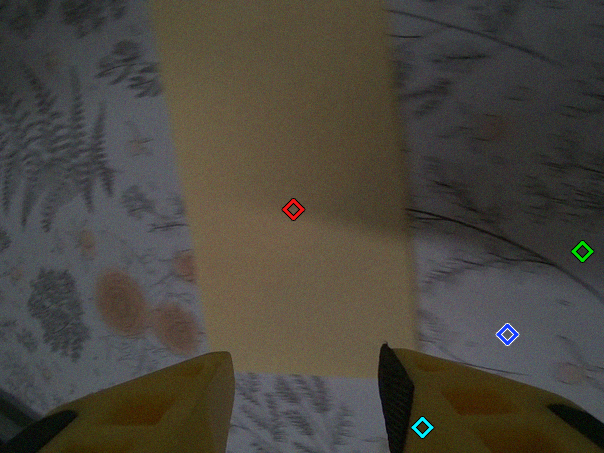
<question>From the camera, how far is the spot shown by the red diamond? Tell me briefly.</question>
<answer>I'd estimate 15.7 centimeters.</answer>
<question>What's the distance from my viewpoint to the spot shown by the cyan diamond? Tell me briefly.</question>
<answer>Roughly 6.7 centimeters.</answer>
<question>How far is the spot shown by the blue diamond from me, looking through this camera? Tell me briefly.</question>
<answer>13.2 centimeters, roughly.</answer>
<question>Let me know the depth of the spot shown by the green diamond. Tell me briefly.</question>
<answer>11.9 centimeters from the camera.</answer>
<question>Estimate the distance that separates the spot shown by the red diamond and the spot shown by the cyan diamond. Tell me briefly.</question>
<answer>They're about 10.4 centimeters apart.</answer>
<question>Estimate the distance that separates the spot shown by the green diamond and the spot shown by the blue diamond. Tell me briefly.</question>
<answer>They're about 3.8 centimeters apart.</answer>
